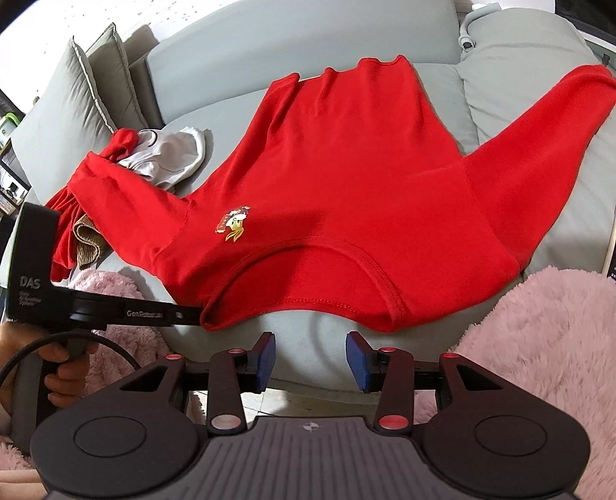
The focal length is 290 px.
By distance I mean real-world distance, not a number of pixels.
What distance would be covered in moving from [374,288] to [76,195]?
503mm

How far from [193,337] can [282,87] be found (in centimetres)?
48.4

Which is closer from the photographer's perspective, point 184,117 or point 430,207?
point 430,207

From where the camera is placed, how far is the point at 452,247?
218 millimetres

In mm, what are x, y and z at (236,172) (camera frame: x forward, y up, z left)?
(386, 141, 110)

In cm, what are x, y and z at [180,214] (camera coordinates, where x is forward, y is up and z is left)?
(35.3, 7.5, 17.9)

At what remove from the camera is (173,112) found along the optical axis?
0.725 metres

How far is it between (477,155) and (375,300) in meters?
0.195

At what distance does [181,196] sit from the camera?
1.406 feet

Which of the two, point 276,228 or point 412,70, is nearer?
point 276,228

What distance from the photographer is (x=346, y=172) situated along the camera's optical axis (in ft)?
1.051

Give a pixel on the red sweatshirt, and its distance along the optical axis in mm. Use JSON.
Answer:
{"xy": [346, 192], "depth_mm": 296}

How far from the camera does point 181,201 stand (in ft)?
1.191

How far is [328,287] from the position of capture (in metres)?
0.237

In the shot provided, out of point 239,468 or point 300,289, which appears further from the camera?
point 300,289

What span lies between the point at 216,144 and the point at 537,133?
53.1 cm

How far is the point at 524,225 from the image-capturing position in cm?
21.3

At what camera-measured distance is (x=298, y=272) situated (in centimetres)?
25.3
